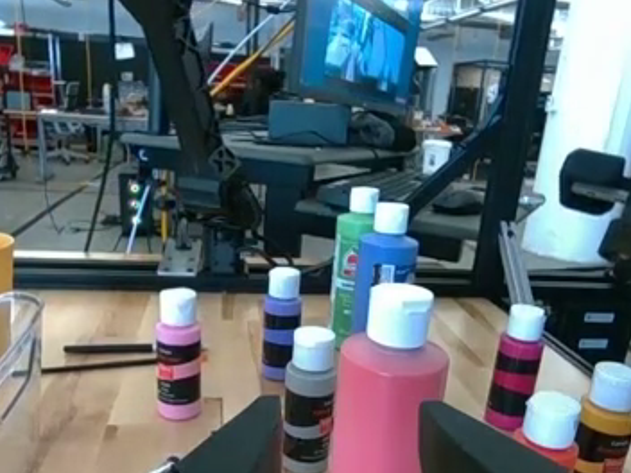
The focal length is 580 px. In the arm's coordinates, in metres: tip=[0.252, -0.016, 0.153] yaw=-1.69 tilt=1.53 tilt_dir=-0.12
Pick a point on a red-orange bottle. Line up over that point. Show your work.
Red-orange bottle: pixel (547, 432)
Spot straight below the gripper: below the picture
Offset right in the picture ≈ 0.127 m
Offset up in the picture ≈ 0.164 m
Picture right, in the arm's axes = (cos(yaw), sin(yaw)) = (cos(-1.69), sin(-1.69)) = (-0.119, -0.993)
Picture up, in the arm's axes = (-sin(yaw), cos(yaw)) = (0.993, -0.119)
Move = offset right · picture right + offset up · picture up = 0.127 · (-0.119, -0.993) + 0.164 · (0.993, -0.119) = (0.148, -0.146) m
New position = tip + move = (0.252, -0.016) + (0.148, -0.146) = (0.400, -0.162) m
Distance to move = √(0.148² + (-0.146)²) = 0.208 m
Lined up already (within 0.02 m)? 0.208 ≥ 0.02, so no
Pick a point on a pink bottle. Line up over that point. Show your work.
Pink bottle: pixel (176, 330)
Spot straight below the gripper: below the picture
Offset right in the picture ≈ -0.094 m
Offset up in the picture ≈ 0.304 m
Picture right, in the arm's axes = (cos(yaw), sin(yaw)) = (cos(-1.69), sin(-1.69)) = (-0.119, -0.993)
Picture up, in the arm's axes = (-sin(yaw), cos(yaw)) = (0.993, -0.119)
Move = offset right · picture right + offset up · picture up = -0.094 · (-0.119, -0.993) + 0.304 · (0.993, -0.119) = (0.313, 0.057) m
New position = tip + move = (0.252, -0.016) + (0.313, 0.057) = (0.565, 0.041) m
Distance to move = √(0.313² + 0.057²) = 0.318 m
Lined up already (within 0.02 m)? 0.318 ≥ 0.02, so no
